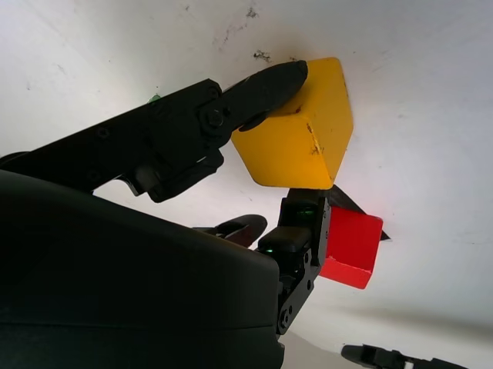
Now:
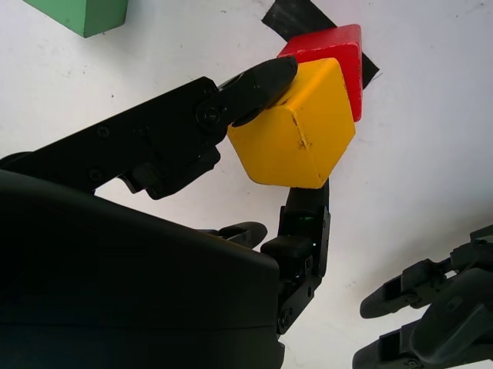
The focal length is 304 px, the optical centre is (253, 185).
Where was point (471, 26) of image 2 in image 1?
[466, 247]
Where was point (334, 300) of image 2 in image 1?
[326, 305]
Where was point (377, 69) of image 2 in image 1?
[391, 239]
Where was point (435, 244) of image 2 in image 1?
[407, 309]
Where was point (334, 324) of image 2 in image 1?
[323, 312]
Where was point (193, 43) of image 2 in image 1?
[246, 180]
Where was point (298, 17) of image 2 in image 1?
[337, 199]
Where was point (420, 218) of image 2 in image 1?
[399, 298]
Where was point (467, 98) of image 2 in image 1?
[452, 270]
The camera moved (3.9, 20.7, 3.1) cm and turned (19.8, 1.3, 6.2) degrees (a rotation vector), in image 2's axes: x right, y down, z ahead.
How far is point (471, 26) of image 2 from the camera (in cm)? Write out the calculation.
In image 1: (466, 247)
Lens distortion: small
Without the rotation = (466, 247) rotated by (-19.8, -1.3, -6.2) degrees = (494, 340)
Disparity in y = 340 − 26 = 314 px
Pixels from centre = 340 − 185 = 155 px
Depth = (focal length × move down − pixels from centre × move ahead) / disparity = (304 × 20.7 − 155 × 3.1) / 314 = (6292.8 − 480.5) / 314 = 5812.3 / 314 = 18.5 cm
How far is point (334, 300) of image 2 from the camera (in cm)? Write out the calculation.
In image 1: (326, 305)
Lens distortion: small
Without the rotation = (326, 305) rotated by (-19.8, -1.3, -6.2) degrees = (356, 439)
Disparity in y = 439 − 300 = 139 px
Pixels from centre = 439 − 185 = 254 px
Depth = (focal length × move down − pixels from centre × move ahead) / disparity = (304 × 20.7 − 254 × 3.1) / 139 = (6292.8 − 787.4) / 139 = 5505.4 / 139 = 39.6 cm
